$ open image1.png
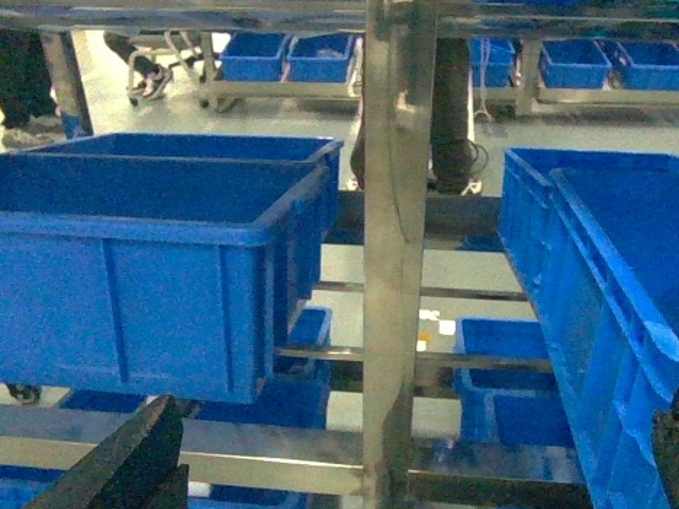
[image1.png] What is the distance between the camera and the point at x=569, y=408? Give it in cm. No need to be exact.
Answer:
49 centimeters
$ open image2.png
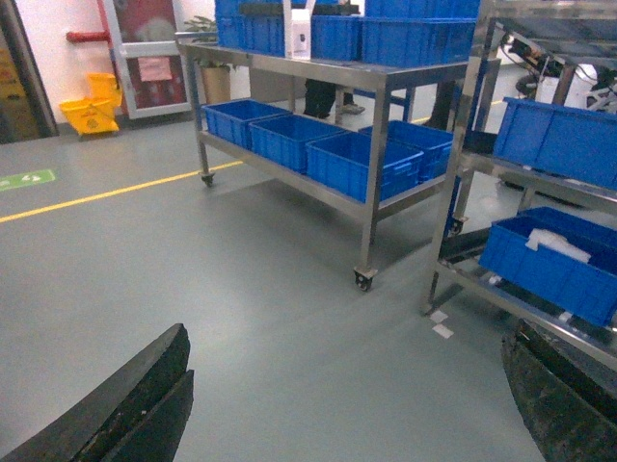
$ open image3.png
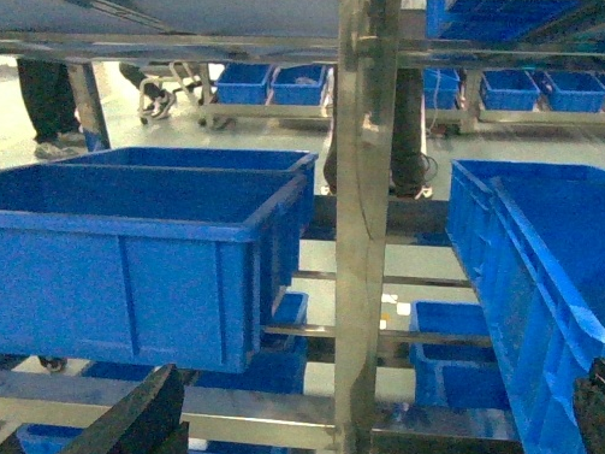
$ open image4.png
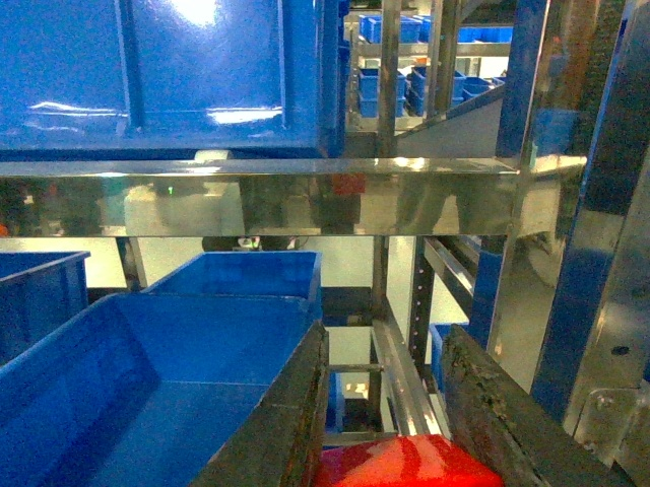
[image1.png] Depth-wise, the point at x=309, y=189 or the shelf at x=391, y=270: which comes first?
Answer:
the shelf at x=391, y=270
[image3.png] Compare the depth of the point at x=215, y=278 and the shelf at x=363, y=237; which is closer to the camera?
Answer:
the shelf at x=363, y=237
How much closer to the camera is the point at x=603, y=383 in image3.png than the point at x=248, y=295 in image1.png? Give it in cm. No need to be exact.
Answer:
42 centimeters
